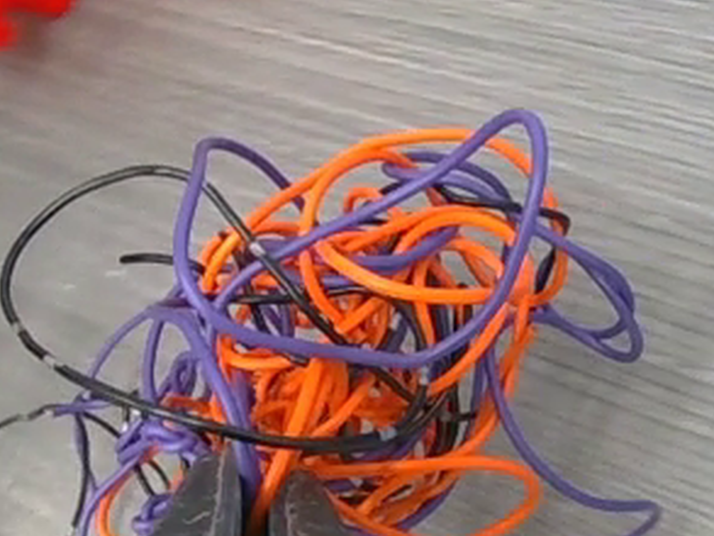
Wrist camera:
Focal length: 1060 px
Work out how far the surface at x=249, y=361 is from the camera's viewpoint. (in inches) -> Close to 5.8 inches.
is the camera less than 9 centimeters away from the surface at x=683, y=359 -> No.
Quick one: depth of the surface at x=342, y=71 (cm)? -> About 28.8 centimeters from the camera.
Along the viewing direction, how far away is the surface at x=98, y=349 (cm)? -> 27.9 centimeters.
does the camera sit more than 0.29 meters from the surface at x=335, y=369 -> No.
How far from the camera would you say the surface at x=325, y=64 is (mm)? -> I'd say 292 millimeters.
